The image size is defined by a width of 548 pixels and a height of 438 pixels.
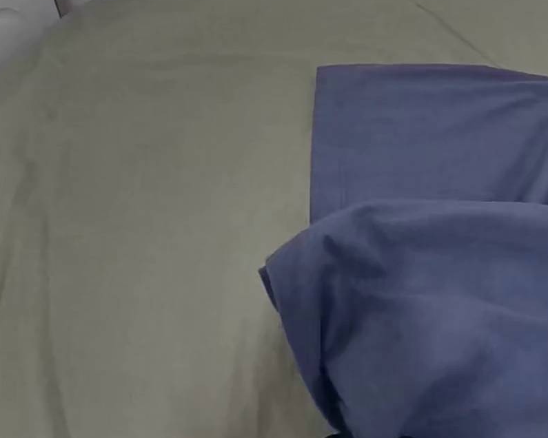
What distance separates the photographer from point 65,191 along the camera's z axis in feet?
0.904

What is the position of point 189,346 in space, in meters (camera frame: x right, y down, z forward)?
(-0.040, 0.056, 0.171)

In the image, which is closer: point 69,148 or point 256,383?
point 256,383

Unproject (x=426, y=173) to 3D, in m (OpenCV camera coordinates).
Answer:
(0.085, -0.028, 0.211)

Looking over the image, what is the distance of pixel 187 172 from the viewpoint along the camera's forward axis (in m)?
0.256

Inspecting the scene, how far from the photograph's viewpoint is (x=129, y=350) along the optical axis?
6.92 inches

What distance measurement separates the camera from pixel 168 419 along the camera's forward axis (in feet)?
0.495

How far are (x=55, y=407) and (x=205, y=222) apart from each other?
12.7cm

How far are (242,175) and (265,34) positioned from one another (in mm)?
245

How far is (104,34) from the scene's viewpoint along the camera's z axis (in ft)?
1.907

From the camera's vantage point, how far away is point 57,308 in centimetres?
20.3

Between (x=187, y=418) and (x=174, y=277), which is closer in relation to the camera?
(x=187, y=418)

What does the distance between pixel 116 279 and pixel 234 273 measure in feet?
0.226

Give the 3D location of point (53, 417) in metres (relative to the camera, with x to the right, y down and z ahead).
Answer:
(-0.115, 0.090, 0.161)

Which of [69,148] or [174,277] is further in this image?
[69,148]

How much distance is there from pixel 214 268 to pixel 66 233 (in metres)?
0.120

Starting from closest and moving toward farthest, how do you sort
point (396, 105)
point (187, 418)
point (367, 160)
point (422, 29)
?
point (187, 418), point (367, 160), point (396, 105), point (422, 29)

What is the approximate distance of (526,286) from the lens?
0.467 feet

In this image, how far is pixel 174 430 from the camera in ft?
0.483

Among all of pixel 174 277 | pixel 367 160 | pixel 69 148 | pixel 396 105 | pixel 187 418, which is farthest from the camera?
pixel 69 148

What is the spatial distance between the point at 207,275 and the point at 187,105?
0.582ft

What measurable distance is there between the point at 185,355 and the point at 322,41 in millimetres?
326

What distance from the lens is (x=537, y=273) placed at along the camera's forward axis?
0.470 feet
